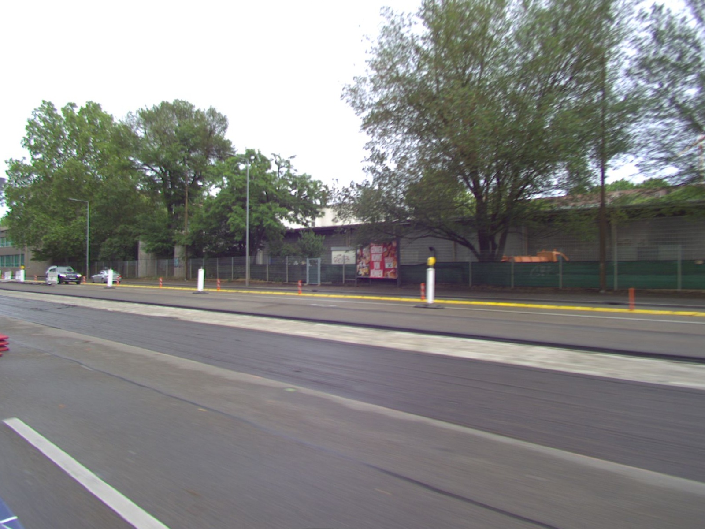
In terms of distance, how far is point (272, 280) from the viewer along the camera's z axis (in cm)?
3858

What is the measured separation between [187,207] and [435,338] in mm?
42849

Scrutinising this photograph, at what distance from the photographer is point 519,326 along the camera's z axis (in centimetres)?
1005

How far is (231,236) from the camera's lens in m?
45.1

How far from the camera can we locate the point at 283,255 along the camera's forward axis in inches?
1474

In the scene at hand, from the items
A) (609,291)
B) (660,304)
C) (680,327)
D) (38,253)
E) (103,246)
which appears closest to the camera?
(680,327)

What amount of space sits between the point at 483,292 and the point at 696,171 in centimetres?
1191

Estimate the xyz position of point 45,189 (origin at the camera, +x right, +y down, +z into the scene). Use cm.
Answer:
(-4602, -1086, 6279)

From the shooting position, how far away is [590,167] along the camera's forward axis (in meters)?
20.0

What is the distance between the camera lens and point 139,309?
16.5m

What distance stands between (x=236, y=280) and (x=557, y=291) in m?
27.9

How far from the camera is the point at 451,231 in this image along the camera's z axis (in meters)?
28.0

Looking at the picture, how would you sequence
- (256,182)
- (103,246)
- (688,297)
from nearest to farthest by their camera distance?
1. (688,297)
2. (256,182)
3. (103,246)

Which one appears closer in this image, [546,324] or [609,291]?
[546,324]

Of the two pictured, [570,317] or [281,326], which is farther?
[570,317]

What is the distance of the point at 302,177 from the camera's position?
140 ft

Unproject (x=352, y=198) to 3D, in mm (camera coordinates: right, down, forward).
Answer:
(-49, -4277, 29295)

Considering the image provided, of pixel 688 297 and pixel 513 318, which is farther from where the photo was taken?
pixel 688 297

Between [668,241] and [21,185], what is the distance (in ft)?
256

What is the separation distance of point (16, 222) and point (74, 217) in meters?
8.85

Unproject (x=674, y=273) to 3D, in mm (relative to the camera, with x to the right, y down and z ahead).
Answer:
(15081, 412, 21819)

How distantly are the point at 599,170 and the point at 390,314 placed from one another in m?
13.7

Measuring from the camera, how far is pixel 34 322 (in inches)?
515
